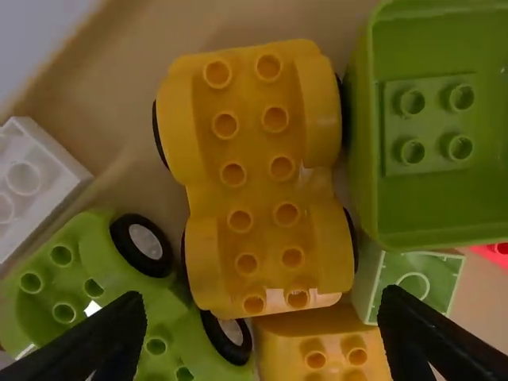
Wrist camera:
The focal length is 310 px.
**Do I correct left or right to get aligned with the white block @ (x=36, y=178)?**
Left, no doubt.

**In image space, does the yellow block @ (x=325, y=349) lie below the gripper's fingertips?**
Yes.

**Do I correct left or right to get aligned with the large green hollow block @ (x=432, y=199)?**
Right, no doubt.

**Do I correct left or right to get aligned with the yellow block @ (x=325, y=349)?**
Right, no doubt.

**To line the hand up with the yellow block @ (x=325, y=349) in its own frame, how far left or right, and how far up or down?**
Move the gripper 26 mm right and 39 mm down.

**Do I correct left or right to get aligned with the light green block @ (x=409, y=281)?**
Right, no doubt.

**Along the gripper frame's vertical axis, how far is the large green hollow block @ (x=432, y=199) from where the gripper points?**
It's 27 mm up in the gripper's frame.

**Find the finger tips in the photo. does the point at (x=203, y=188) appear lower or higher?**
The point at (x=203, y=188) is higher in the photo.

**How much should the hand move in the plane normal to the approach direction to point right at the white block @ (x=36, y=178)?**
The sideways and vertical offset from the gripper's axis to the white block @ (x=36, y=178) is 87 mm left and 26 mm up.

